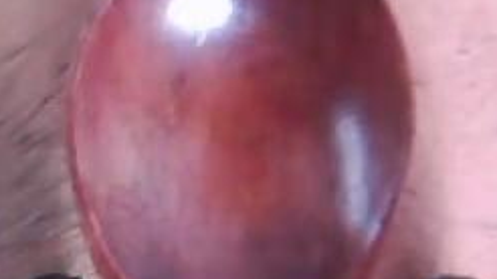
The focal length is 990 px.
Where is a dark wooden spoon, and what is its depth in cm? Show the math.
Location: (239, 134)
Endpoints: (93, 260), (376, 260)
Span in the image = 376 − 93 = 283 px
Real span ≈ 3.2 cm
Distance = focal length × real span / span in the image = 990 × 3.2 / 283 = 11.2 cm
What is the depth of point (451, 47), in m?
0.126
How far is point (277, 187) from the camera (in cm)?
11.2
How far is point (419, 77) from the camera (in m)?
0.126
